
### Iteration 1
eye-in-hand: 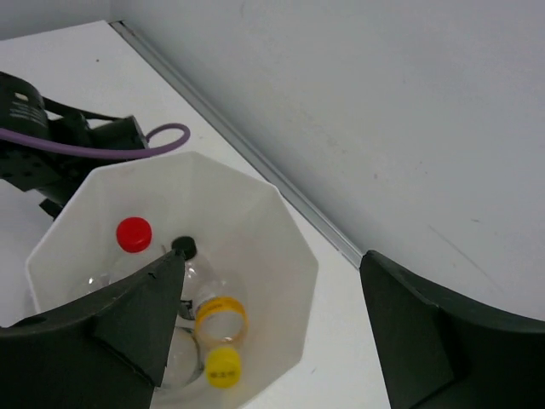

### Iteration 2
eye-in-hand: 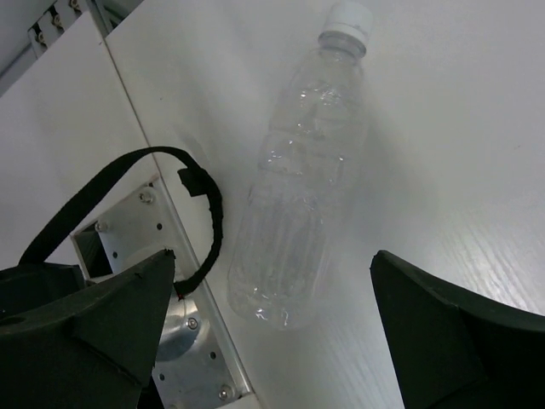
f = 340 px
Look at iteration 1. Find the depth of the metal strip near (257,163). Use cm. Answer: 72.6
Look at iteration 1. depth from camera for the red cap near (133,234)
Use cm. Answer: 30.7
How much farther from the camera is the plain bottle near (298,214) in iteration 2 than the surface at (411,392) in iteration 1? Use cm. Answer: 16.4
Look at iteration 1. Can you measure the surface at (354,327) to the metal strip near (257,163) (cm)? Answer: 38.5
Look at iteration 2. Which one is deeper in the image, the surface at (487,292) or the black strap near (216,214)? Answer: black strap near (216,214)
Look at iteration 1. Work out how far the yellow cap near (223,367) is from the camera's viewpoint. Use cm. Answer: 28.6
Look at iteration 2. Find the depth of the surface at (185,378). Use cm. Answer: 28.6
